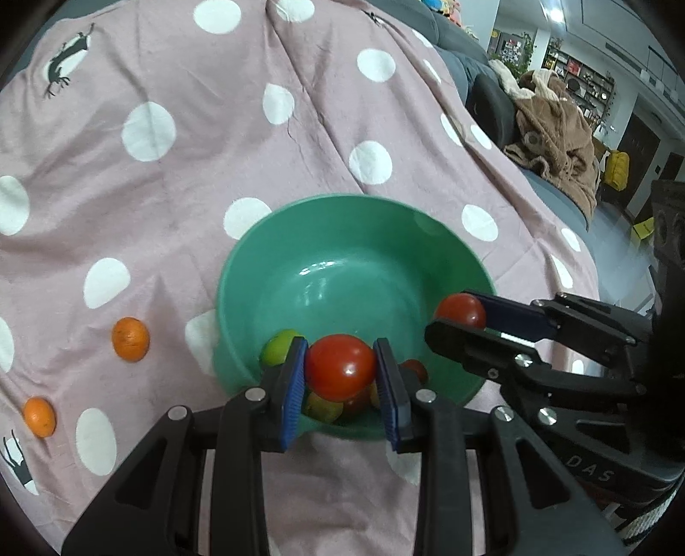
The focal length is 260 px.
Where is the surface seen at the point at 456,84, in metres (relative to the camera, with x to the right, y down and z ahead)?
(0.338, -0.585, 0.568)

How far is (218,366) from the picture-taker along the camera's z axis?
13.1 centimetres

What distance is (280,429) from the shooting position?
66 mm

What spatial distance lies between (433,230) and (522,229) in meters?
0.26

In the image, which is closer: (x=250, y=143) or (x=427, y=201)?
(x=250, y=143)

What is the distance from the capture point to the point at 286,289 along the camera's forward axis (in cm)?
23.7

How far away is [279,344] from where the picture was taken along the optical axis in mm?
188

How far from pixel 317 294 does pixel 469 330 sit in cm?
16.9

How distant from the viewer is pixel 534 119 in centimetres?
67.6

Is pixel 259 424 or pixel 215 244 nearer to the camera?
pixel 259 424

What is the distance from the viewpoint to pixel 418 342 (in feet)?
0.76

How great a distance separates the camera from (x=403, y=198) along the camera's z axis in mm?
360

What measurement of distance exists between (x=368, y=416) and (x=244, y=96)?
0.38 m

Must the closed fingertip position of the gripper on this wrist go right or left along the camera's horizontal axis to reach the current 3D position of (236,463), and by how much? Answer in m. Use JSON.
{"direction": "left", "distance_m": 0.025}

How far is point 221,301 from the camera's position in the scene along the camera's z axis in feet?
0.49

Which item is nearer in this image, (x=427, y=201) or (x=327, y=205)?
(x=327, y=205)

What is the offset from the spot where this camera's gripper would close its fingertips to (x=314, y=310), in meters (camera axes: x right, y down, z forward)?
(-0.026, -0.006, 0.110)

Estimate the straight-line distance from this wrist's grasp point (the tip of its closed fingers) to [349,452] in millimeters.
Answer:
97

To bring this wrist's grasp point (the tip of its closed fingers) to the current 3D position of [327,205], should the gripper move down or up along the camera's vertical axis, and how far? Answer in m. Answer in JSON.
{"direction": "up", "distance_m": 0.103}

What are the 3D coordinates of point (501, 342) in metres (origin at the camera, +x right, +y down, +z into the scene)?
(0.063, 0.025, 0.089)

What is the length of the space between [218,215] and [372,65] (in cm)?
33.7

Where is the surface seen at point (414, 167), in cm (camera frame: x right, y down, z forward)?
(10.9, -17.2, 36.3)

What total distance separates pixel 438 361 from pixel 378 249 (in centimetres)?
12.7

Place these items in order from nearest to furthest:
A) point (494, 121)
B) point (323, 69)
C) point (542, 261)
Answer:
1. point (323, 69)
2. point (542, 261)
3. point (494, 121)

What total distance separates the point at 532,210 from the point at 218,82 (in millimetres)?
512

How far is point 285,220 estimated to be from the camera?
0.706ft

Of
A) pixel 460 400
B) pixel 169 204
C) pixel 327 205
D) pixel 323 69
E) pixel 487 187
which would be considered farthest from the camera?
pixel 487 187
